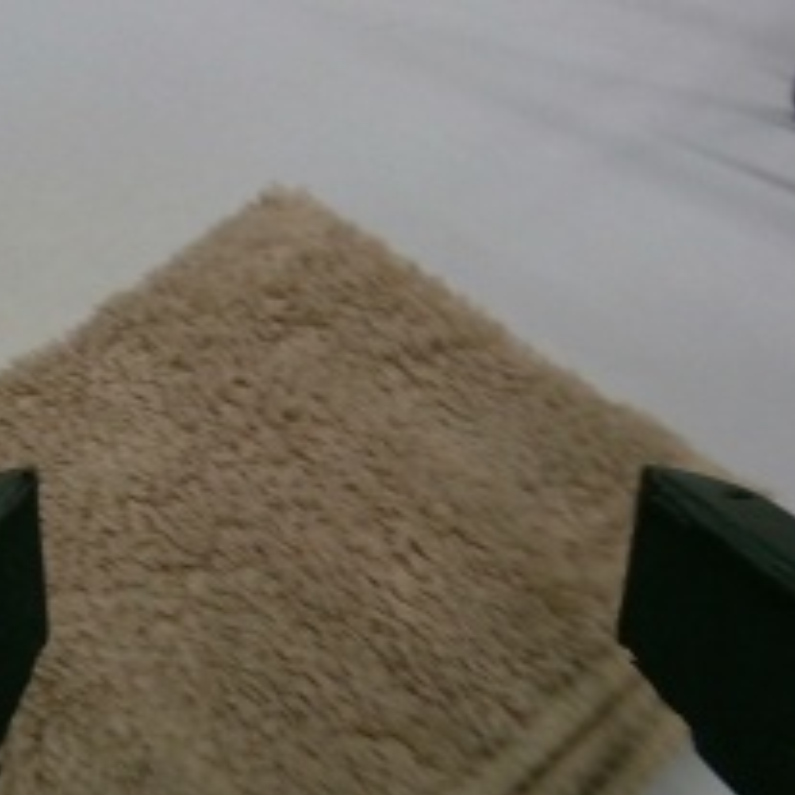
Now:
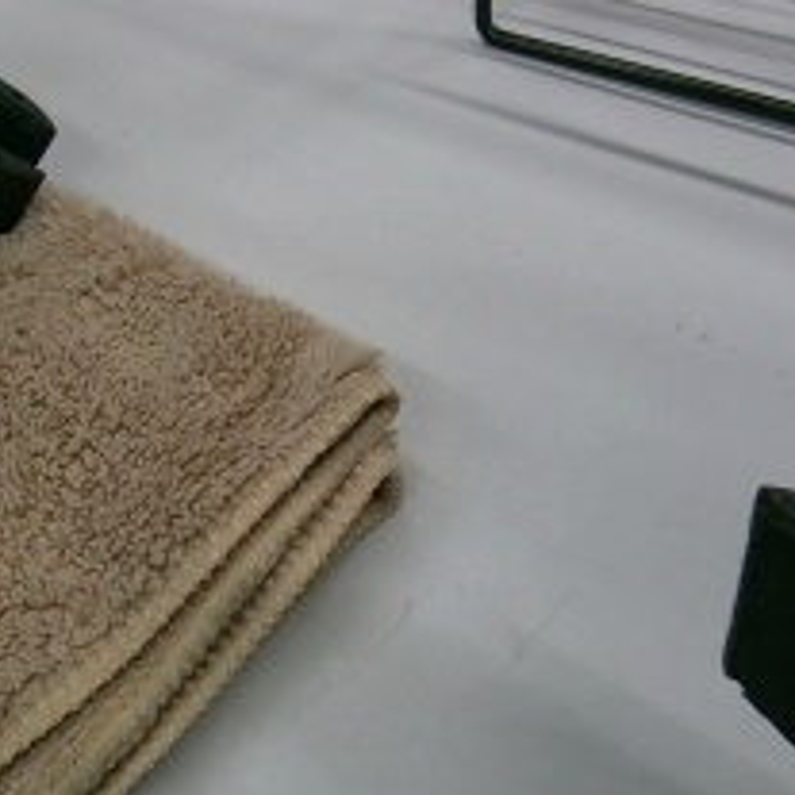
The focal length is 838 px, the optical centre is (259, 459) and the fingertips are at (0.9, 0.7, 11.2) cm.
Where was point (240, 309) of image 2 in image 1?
[592, 415]
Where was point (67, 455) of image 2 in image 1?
[391, 555]
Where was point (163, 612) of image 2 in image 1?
[524, 767]
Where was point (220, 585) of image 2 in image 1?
[589, 745]
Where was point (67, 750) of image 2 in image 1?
out of view
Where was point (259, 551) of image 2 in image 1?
[632, 713]
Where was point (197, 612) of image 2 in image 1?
[563, 773]
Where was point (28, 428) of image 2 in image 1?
[342, 516]
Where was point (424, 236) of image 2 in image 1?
[746, 335]
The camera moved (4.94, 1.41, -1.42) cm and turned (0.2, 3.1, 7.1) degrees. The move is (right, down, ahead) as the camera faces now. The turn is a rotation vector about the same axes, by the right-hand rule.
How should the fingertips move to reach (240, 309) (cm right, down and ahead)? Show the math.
Match in image 1: (592, 415)
Lens distortion: small
Corrected for the turn = (592, 415) rotated by (-0.2, -3.1, -7.1) degrees = (533, 382)
Parallax in x = 533 - 240 = 293 px
Pixels from centre = 533 - 259 = 274 px
Depth = (focal length * move right - pixels from centre * move ahead) / parallax = (838 * 4.94 - 274 * (-1.42)) / 293 = (4139.72 - (-389.08)) / 293 = 4528.8 / 293 = 15.5 cm
Right of the camera = (x - centre x) * depth / focal length = (240 - 259) * 15.5 / 838 = -0.4 cm
Down from the camera = (y - centre y) * depth / focal length = (309 - 459) * 15.5 / 838 = -2.8 cm
Offset = (right, down, depth) - fingertips = (-0.4, -2.8, 15.5) - (0.9, 0.7, 11.2) = (-1.3, -3.5, 4.3) cm
Between the fingers? no
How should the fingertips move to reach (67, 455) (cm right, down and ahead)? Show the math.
Match in image 1: (391, 555)
Lens distortion: small
Corrected for the turn = (391, 555) rotated by (-0.2, -3.1, -7.1) degrees = (356, 543)
Parallax in x = 356 - 67 = 289 px
Pixels from centre = 356 - 259 = 97 px
Depth = (focal length * move right - pixels from centre * move ahead) / parallax = (838 * 4.94 - 97 * (-1.42)) / 289 = (4139.72 - (-137.74)) / 289 = 4277.46 / 289 = 14.8 cm
Right of the camera = (x - centre x) * depth / focal length = (67 - 259) * 14.8 / 838 = -3.4 cm
Down from the camera = (y - centre y) * depth / focal length = (455 - 459) * 14.8 / 838 = -0.1 cm
Offset = (right, down, depth) - fingertips = (-3.4, -0.1, 14.8) - (0.9, 0.7, 11.2) = (-4.3, -0.8, 3.6) cm
Between the fingers? no
